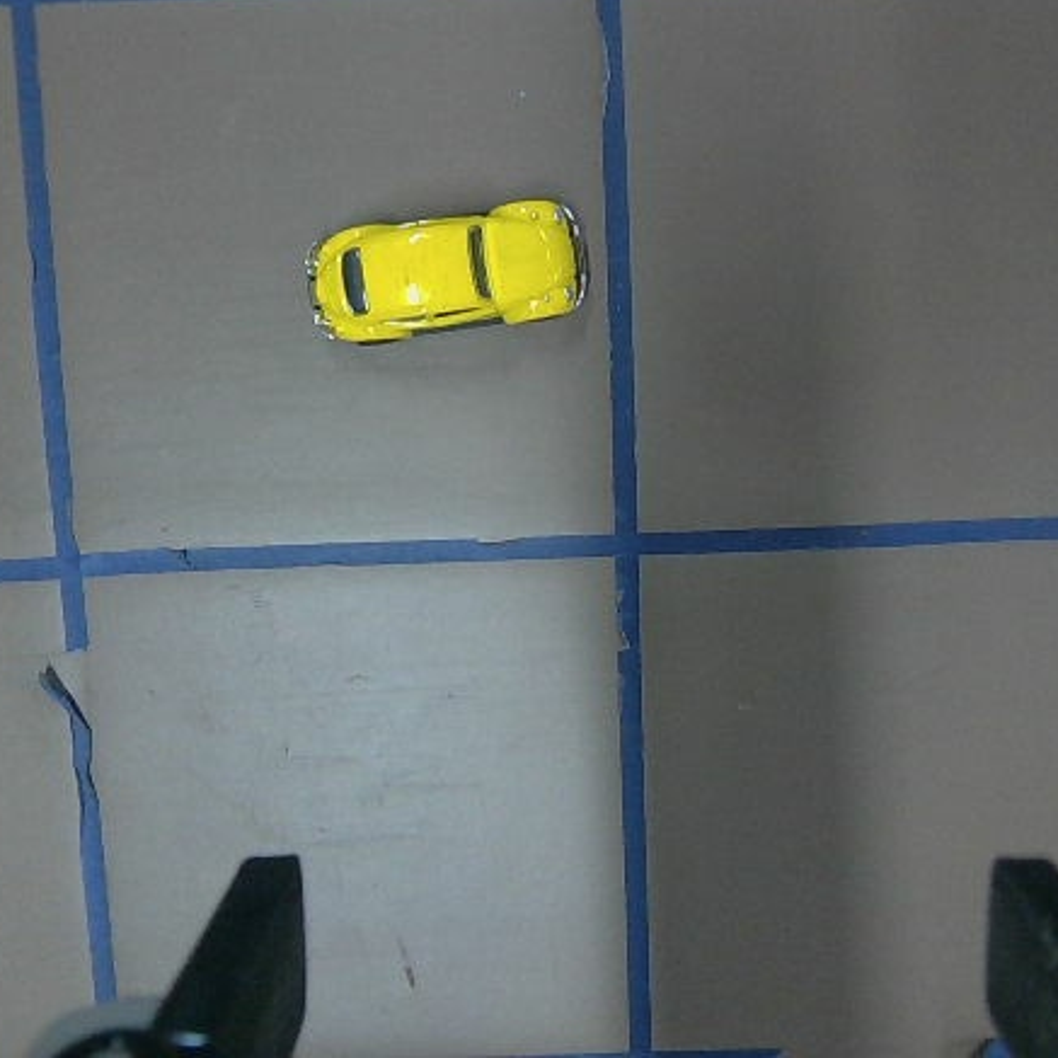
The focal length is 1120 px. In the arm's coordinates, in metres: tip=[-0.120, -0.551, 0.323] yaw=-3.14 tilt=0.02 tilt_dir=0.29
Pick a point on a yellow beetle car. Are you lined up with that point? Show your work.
Yellow beetle car: at (386, 282)
Where the gripper would land: (596, 530)
Offset right in the image ≈ -0.083 m
Offset up in the image ≈ 0.104 m
Image right, in the arm's axes = (cos(yaw), sin(yaw)) = (cos(-3.14), sin(-3.14)) = (-1.000, -0.002)
Image up, in the arm's axes = (-sin(yaw), cos(yaw)) = (0.002, -1.000)
Move = offset right · image right + offset up · image up = -0.083 · (-1.000, -0.002) + 0.104 · (0.002, -1.000) = (0.083, -0.104) m
Target = tip + move = (-0.120, -0.551) + (0.083, -0.104) = (-0.037, -0.655) m
Length of the move = √(0.083² + (-0.104)²) = 0.133 m
Lined up (within 0.02 m)? 0.133 ≥ 0.02, so no
